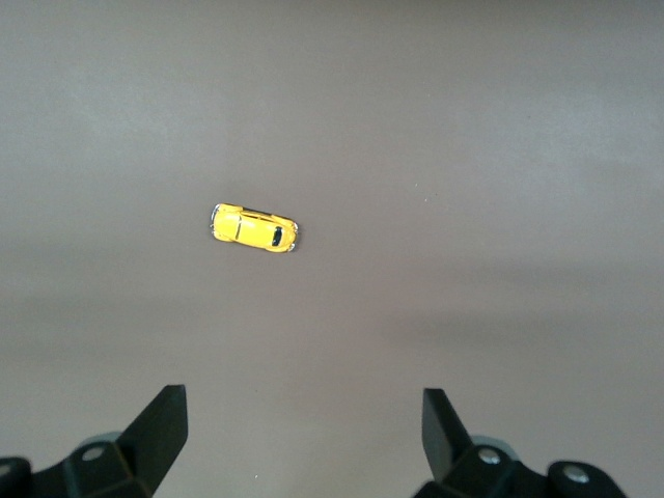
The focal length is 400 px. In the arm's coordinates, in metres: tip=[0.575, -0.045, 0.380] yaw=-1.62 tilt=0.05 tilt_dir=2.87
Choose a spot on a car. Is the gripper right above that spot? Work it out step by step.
Car: at (255, 227)
Spot straight below the gripper: (326, 249)
Offset right in the image ≈ -0.089 m
Offset up in the image ≈ 0.034 m
Image right, in the arm's axes = (cos(yaw), sin(yaw)) = (cos(-1.62), sin(-1.62)) = (-0.049, -0.999)
Image up, in the arm's axes = (-sin(yaw), cos(yaw)) = (0.999, -0.049)
Move = offset right × image right + offset up × image up = -0.089 × (-0.049, -0.999) + 0.034 × (0.999, -0.049) = (0.038, 0.087) m
New position = tip + move = (0.575, -0.045) + (0.038, 0.087) = (0.613, 0.042) m
Length of the move = √(0.038² + 0.087²) = 0.095 m
Lined up (within 0.02 m)? 0.095 ≥ 0.02, so no
